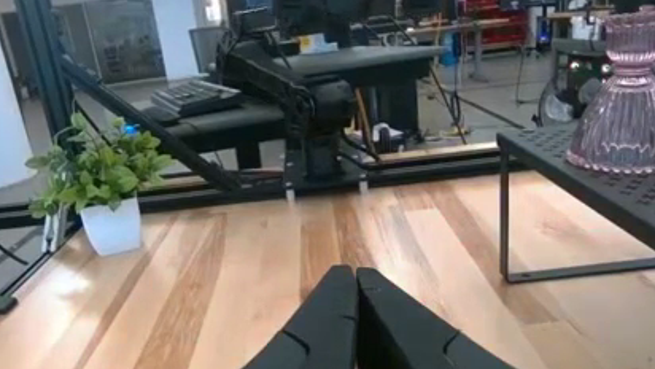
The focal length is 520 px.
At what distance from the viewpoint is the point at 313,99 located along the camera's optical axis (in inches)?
28.53

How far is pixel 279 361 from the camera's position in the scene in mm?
65

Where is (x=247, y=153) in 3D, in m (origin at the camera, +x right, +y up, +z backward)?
(-0.168, 0.064, -1.075)

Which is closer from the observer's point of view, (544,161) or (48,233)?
(544,161)

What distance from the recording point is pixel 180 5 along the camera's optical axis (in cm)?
396.0

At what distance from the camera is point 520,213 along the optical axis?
61.0cm

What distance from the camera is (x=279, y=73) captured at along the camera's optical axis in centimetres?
75.1

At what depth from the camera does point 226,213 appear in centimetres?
71.1

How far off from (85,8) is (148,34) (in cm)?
49.5

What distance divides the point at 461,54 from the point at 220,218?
13.879 ft

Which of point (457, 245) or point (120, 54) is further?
point (120, 54)

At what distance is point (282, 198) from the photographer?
75.2 cm

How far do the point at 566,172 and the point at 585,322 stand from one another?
0.14m

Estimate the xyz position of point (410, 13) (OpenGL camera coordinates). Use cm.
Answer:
(9.3, 19.2, -59.3)

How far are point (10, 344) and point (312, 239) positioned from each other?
1.053 ft

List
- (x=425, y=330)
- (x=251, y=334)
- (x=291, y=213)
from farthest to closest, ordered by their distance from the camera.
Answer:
(x=291, y=213), (x=251, y=334), (x=425, y=330)

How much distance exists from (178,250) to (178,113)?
54.5cm

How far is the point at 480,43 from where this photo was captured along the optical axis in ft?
14.94

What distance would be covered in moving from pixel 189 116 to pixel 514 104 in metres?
3.78

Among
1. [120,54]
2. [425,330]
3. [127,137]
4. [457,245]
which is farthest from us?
[120,54]

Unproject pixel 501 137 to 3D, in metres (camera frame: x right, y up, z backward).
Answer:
(0.144, 0.039, -0.439)

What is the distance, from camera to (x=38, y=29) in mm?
667

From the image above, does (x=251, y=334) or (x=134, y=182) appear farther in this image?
(x=134, y=182)
